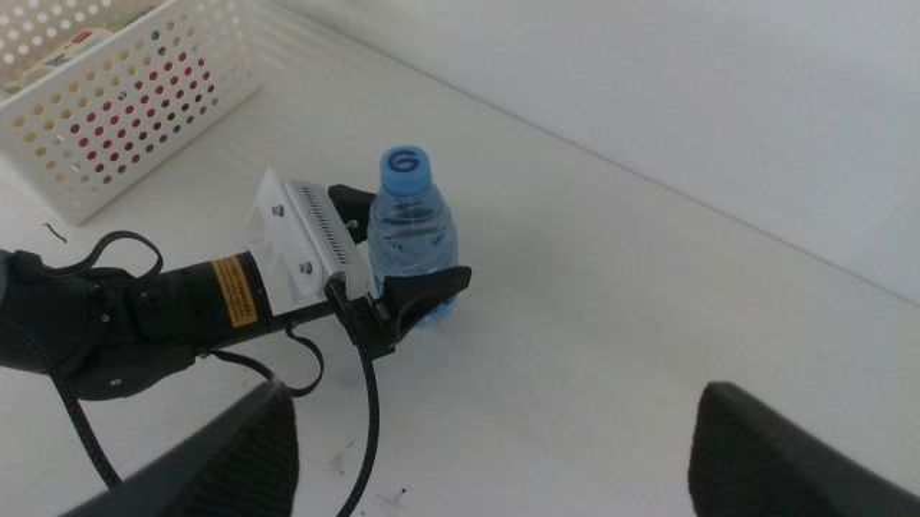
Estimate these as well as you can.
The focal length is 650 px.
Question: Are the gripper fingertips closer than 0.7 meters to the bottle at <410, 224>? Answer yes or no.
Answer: yes

